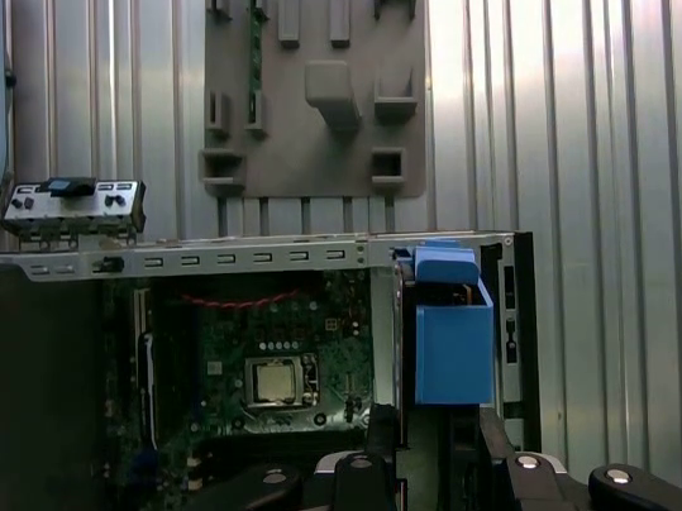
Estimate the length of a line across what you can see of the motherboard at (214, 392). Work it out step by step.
True span ≈ 24.0 cm
Edge pixels: (106, 397), (372, 385)
Apparent span = sqrt((372 - 106)^2 + (397 - 385)^2) = 266 px
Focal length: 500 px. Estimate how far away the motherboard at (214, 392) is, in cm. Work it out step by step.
Distance from the camera = focal length * true span / apparent span = 500 * 24.0 / 266 = 45.1 cm
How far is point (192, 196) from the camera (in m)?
0.472
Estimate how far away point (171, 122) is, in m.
0.473
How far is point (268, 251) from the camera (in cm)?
30.1
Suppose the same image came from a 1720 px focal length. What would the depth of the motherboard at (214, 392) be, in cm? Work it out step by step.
Distance from the camera = focal length * true span / apparent span = 1720 * 24.0 / 266 = 155.2 cm
